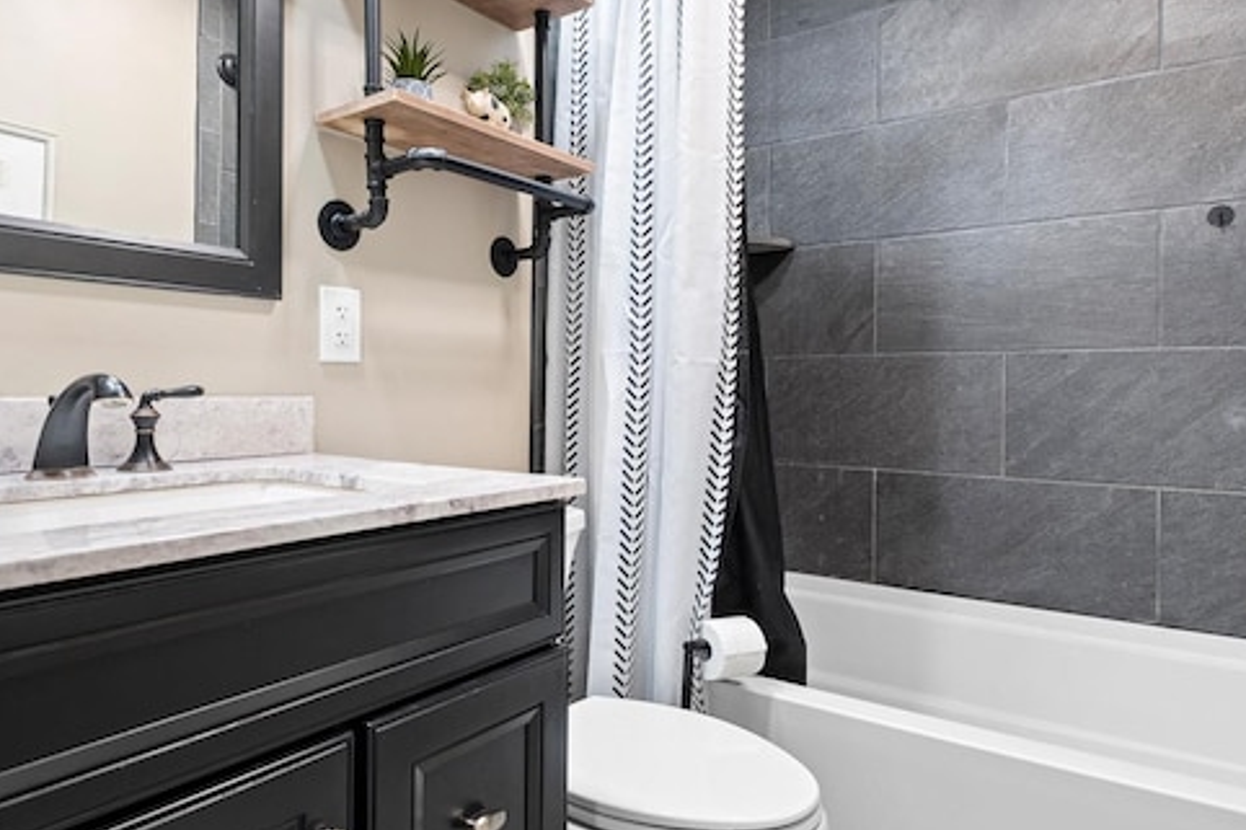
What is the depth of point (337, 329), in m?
1.45
